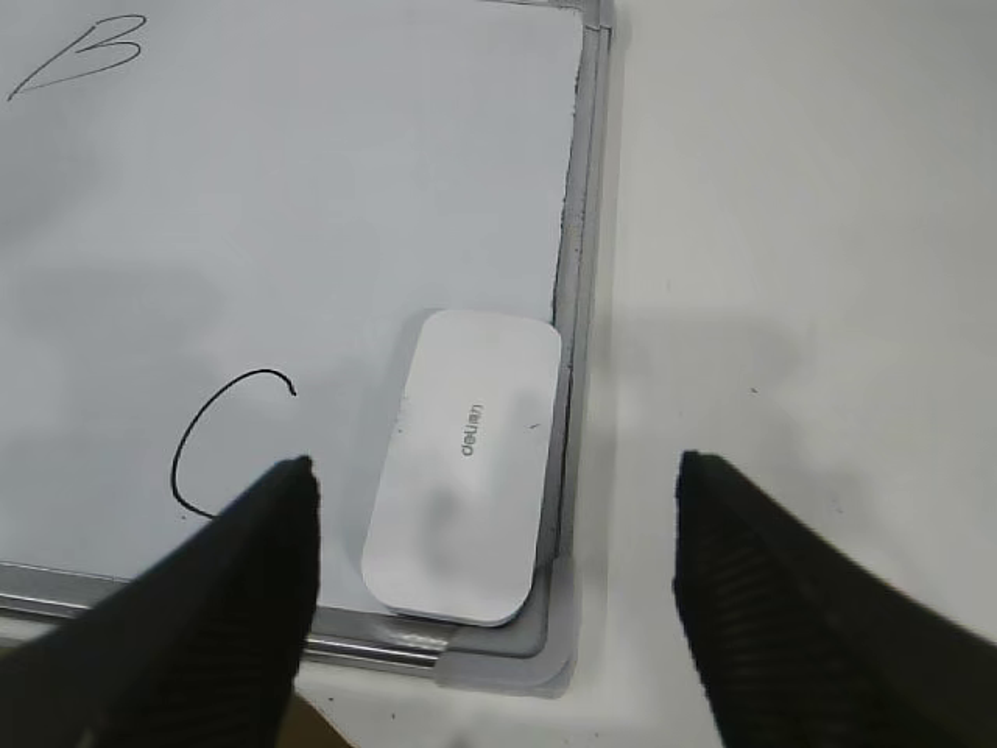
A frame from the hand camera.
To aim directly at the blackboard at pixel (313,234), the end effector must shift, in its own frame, down.
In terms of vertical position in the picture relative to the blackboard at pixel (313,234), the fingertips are further down.
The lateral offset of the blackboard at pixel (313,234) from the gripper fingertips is 8.9 cm left.
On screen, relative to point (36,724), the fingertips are higher.
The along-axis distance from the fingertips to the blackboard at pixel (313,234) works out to 29.0 cm.
